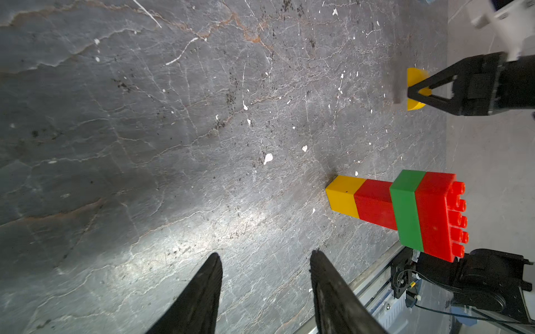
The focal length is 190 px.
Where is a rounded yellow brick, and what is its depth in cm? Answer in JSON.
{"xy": [342, 188], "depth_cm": 22.2}
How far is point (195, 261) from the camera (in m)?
0.149
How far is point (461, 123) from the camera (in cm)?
54.0
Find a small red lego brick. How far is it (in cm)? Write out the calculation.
Location: (372, 195)
Endpoints: (357, 207), (392, 203)
Apparent size = sqrt((392 - 357)^2 + (207 - 203)^2) = 35 px
True size ≈ 3.6 cm
Distance = focal length * true size / apparent size = 190 * 3.6 / 35 = 19.5 cm
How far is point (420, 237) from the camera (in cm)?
16.7
